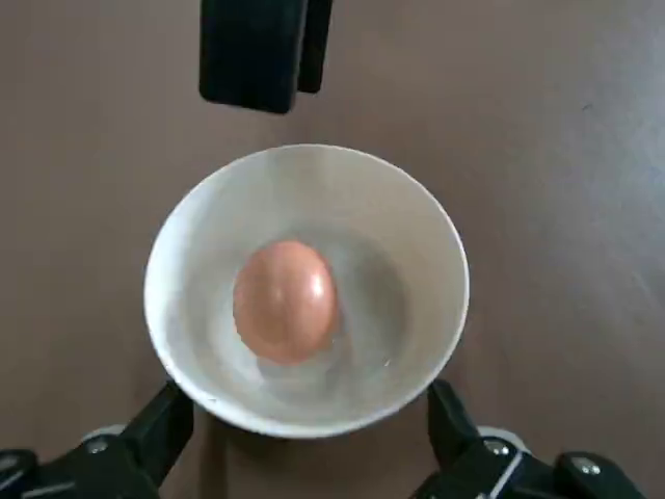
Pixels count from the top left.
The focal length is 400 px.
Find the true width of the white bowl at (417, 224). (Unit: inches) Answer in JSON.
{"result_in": 4.5}

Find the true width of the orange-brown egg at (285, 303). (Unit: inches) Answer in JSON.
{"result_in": 1.6}

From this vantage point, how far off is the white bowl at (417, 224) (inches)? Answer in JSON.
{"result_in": 6.7}

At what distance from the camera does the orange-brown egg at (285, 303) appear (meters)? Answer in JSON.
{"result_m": 0.149}

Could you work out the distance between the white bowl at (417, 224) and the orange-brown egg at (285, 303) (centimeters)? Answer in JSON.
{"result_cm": 6.5}

